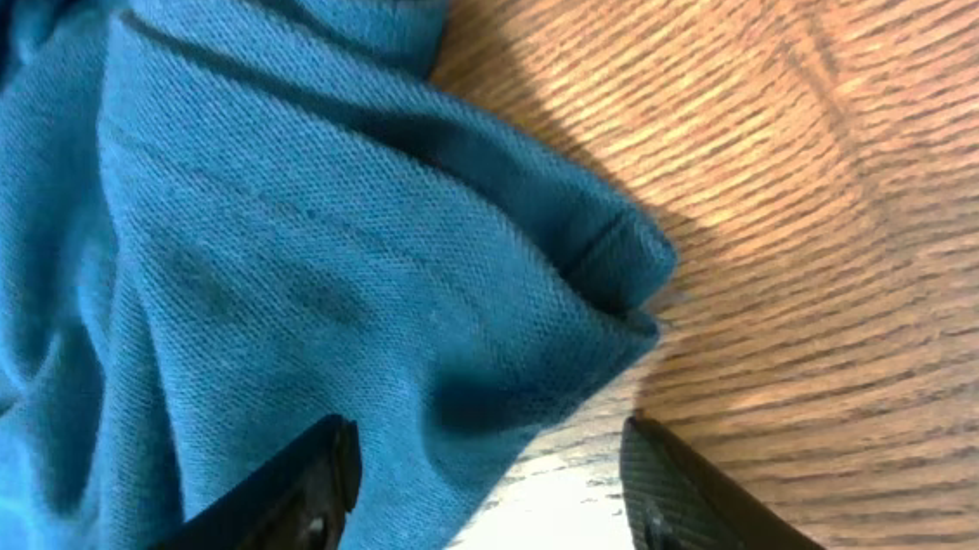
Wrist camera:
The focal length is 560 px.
The forward distance from the fingertips along the gripper's axis to the blue cloth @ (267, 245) is 1.6 centimeters.
The sideways and vertical offset from the gripper's axis to the blue cloth is 3.9 centimeters to the left and 2.9 centimeters up.
